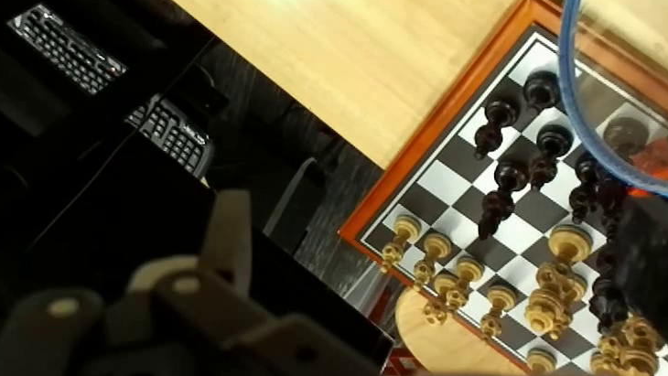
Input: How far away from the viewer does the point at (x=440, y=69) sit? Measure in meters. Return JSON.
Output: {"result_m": 0.590}
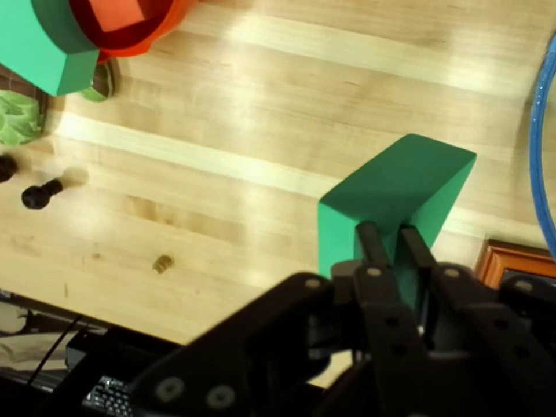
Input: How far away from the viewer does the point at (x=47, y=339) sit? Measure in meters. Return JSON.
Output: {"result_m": 2.207}
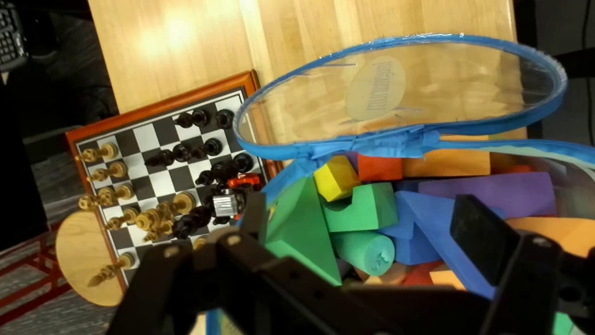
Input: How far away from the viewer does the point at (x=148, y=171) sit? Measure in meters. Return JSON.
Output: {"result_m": 0.571}
